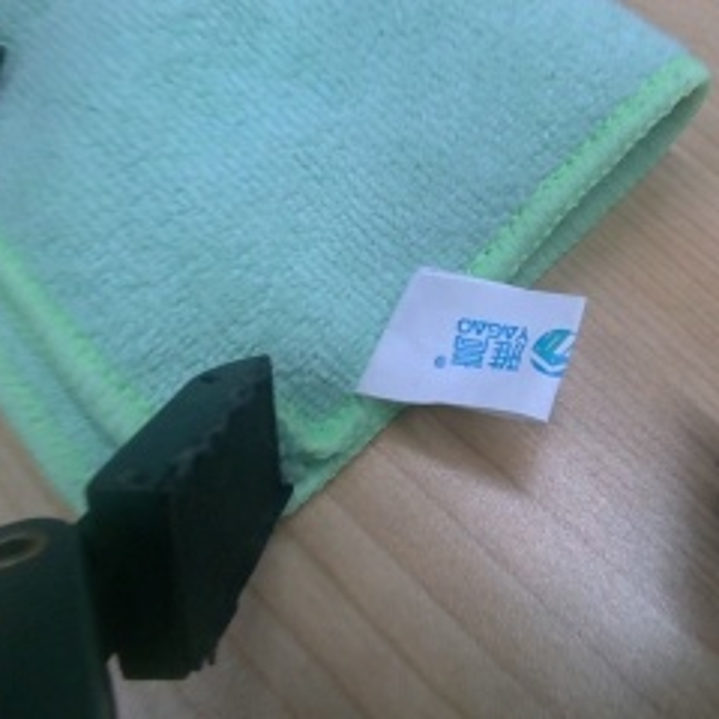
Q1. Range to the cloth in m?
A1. 0.102 m.

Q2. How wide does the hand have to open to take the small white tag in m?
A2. 0.017 m.

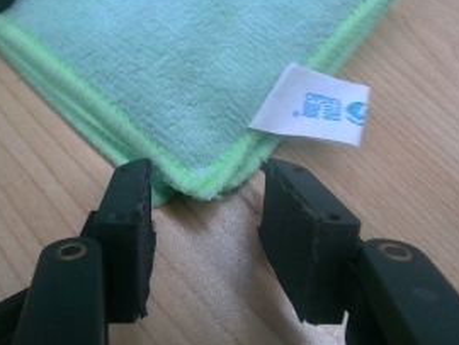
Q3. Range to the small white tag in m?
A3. 0.095 m.

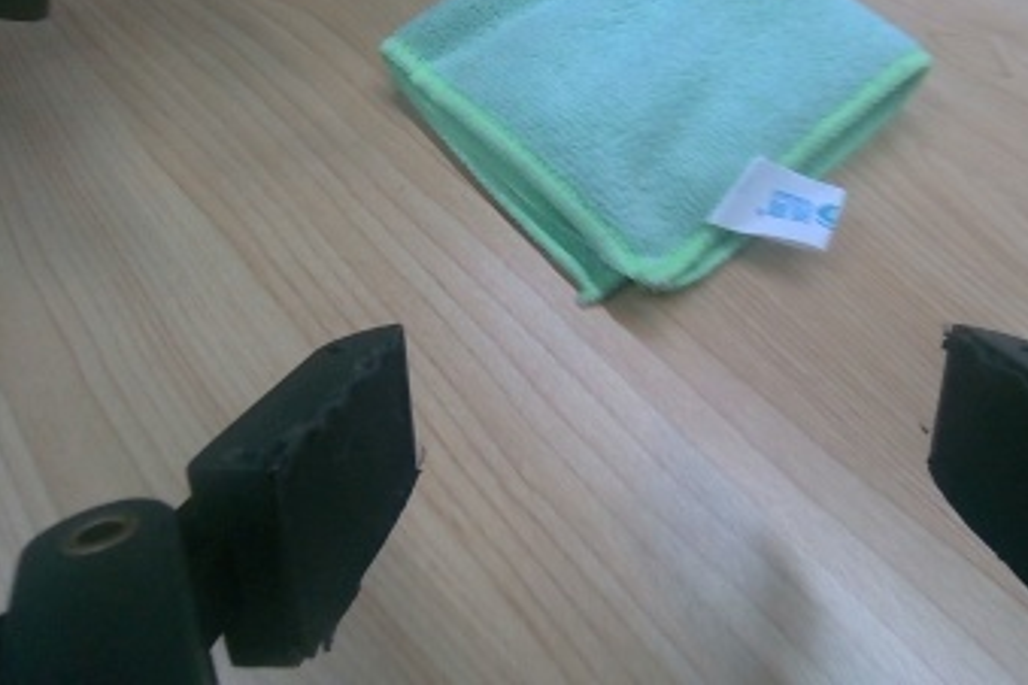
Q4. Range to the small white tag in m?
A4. 0.181 m.

